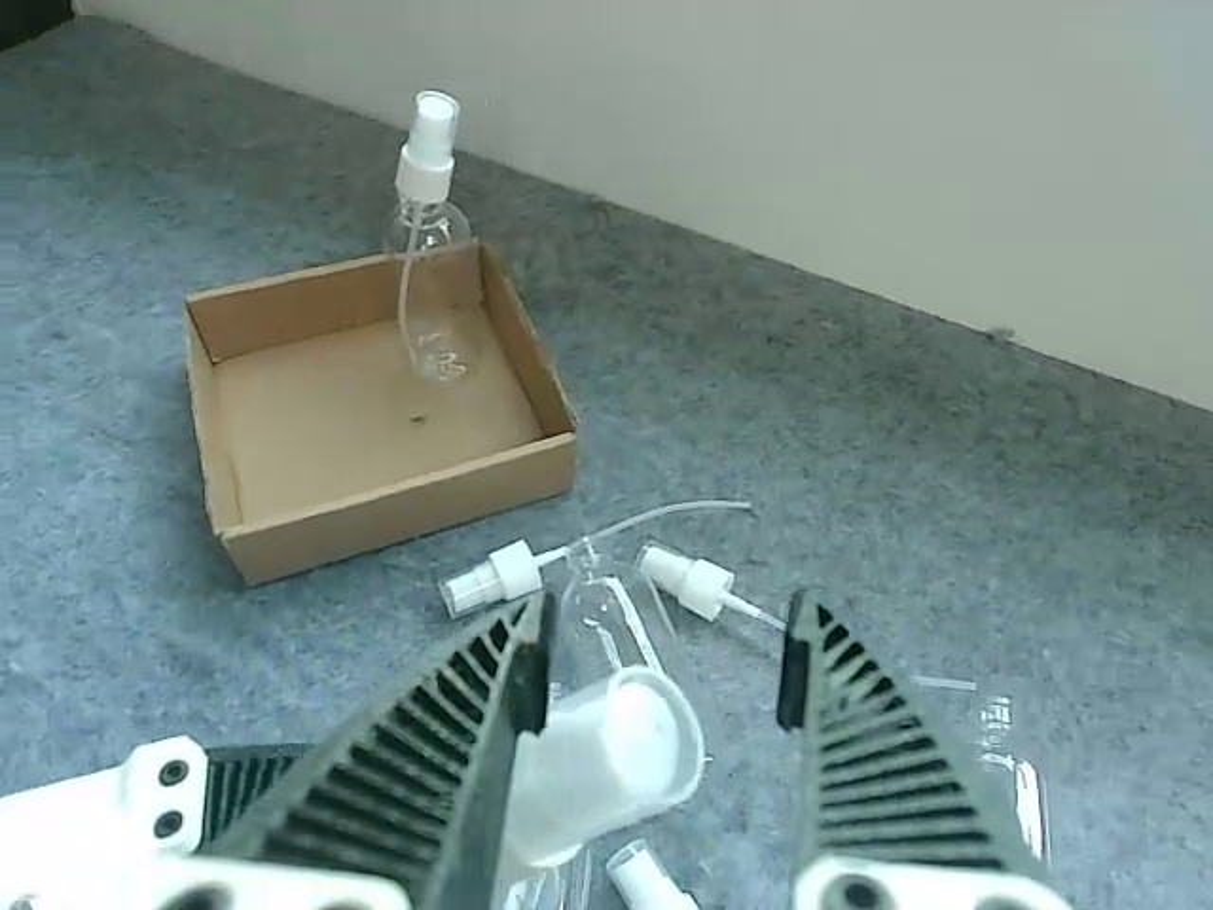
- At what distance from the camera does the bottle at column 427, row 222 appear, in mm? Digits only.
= 387
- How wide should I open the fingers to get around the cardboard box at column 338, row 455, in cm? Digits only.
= 16
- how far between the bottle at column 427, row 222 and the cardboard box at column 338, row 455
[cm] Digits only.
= 12
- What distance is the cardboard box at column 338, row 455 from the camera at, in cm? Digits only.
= 42
